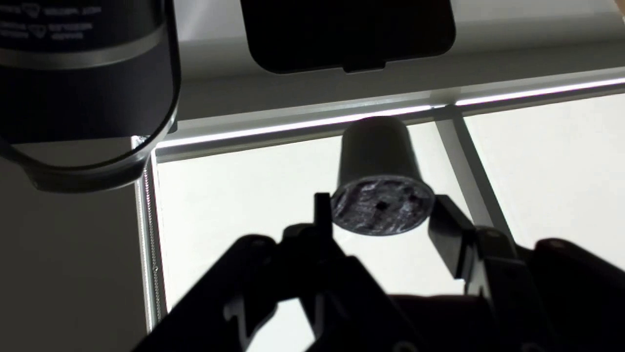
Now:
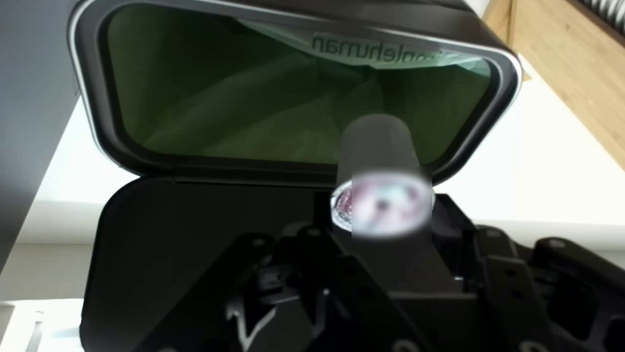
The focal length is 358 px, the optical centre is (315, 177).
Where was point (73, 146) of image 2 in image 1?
out of view
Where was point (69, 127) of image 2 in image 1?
out of view
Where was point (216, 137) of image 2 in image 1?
out of view
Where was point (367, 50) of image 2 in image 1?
out of view
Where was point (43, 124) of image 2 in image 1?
out of view
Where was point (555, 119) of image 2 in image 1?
out of view
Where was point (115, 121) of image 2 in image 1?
out of view
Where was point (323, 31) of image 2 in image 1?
out of view
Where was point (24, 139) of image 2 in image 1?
out of view
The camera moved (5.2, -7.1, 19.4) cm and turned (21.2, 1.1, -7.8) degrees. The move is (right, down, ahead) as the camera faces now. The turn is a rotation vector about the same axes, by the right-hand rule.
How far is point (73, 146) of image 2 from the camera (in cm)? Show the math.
Same point in image 1: out of view, so can't triangulate
Estimated depth ≈ 47.1 cm
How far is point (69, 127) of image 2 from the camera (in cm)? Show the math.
Same point in image 1: out of view, so can't triangulate
Estimated depth ≈ 44.5 cm
